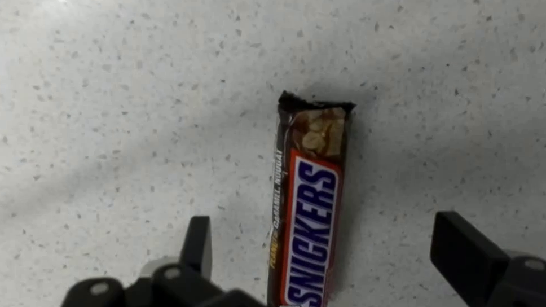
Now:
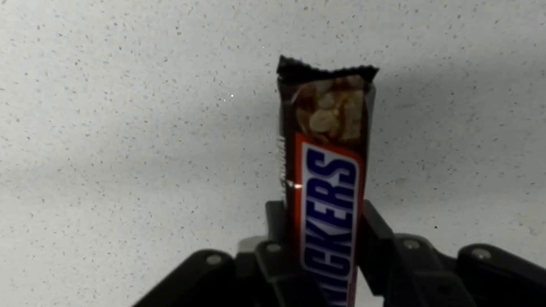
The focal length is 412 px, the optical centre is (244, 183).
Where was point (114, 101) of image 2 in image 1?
[57, 97]
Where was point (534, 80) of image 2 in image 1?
out of view
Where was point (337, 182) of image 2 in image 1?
moved
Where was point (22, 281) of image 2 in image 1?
out of view
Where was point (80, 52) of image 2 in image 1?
out of view
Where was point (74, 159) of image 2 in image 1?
[32, 229]
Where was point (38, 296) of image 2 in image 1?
out of view
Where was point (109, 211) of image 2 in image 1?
hidden
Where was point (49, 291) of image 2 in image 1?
out of view
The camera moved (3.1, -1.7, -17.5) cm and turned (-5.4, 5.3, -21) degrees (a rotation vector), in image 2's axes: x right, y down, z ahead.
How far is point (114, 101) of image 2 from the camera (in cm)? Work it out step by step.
Match in image 1: (57, 97)
Lens distortion: small
Without the rotation = (57, 97) rotated by (5.4, -5.3, 21) degrees = (58, -23)
Disparity in y = -23 - 101 = -124 px
Pixels from centre = -23 - 183 = -206 px
Depth = (focal length * move down - pixels from centre * move ahead) / disparity = (412 * (-1.7) - (-206) * (-17.5)) / (-124) = (-700.4 - 3605) / (-124) = -4305.4 / (-124) = 34.7 cm
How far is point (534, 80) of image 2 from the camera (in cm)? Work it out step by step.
Match in image 1: out of view, so can't triangulate
Estimated depth ~ 34.7 cm
